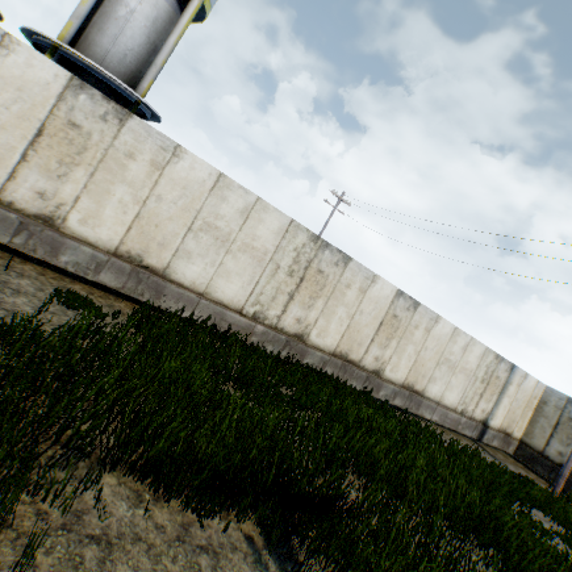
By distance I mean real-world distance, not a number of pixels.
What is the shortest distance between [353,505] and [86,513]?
141 inches

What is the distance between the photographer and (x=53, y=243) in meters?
8.94

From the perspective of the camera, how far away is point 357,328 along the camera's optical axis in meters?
13.8

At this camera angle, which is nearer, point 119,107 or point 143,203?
point 119,107

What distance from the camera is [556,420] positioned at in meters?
20.0

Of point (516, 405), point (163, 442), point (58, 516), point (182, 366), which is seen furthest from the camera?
point (516, 405)

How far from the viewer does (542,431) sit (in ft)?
66.5

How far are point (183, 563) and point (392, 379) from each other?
12.5 meters

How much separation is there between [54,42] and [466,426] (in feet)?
68.3

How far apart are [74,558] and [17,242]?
7.22m

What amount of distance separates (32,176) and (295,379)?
7.20m

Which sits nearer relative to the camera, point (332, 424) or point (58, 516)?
point (58, 516)

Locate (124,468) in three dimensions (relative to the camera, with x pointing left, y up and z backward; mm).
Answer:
(1605, -1774, -4499)

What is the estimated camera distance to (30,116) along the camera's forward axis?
8027 millimetres

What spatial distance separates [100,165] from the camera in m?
8.87

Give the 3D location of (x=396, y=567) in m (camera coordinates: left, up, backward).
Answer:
(-1.21, -3.01, -4.99)

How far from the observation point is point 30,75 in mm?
7804

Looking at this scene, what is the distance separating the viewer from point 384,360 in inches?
586

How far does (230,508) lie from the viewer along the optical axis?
4.88 meters

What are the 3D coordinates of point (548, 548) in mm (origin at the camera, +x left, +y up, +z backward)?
(-4964, -4856, -8516)

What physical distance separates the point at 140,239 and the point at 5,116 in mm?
3524

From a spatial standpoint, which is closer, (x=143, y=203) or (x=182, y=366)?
(x=182, y=366)

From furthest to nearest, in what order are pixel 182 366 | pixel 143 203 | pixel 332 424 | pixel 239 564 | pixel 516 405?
pixel 516 405 > pixel 143 203 > pixel 332 424 > pixel 182 366 > pixel 239 564
